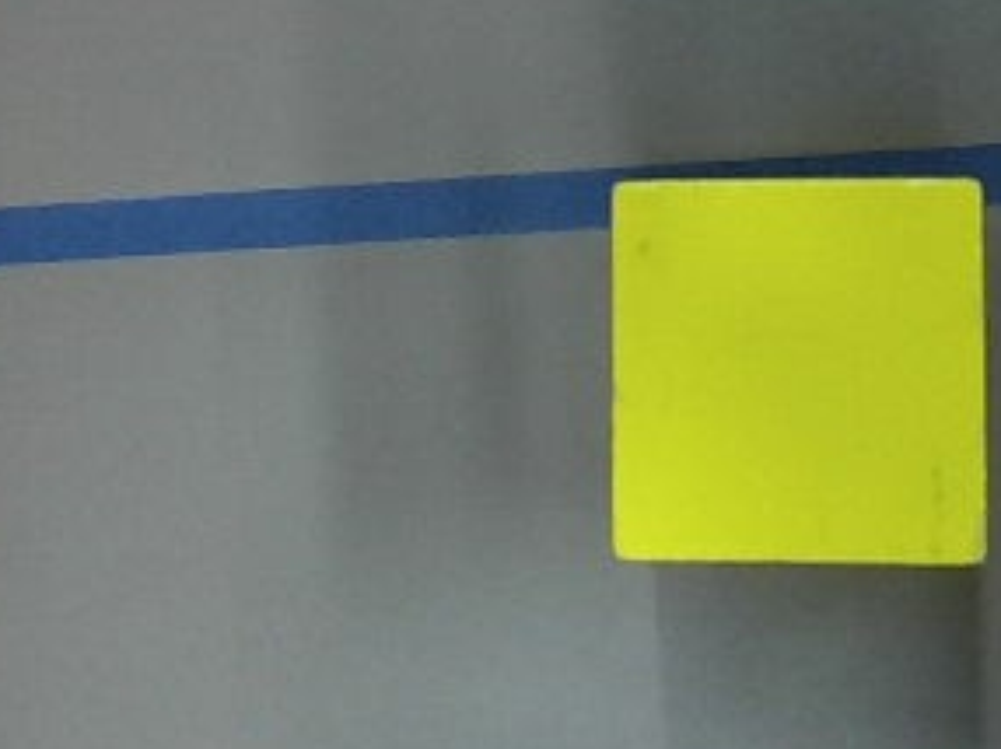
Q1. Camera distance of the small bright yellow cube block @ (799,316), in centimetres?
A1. It's about 21.7 cm away.

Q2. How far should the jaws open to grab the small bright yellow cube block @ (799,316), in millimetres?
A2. My estimate is 49 mm.

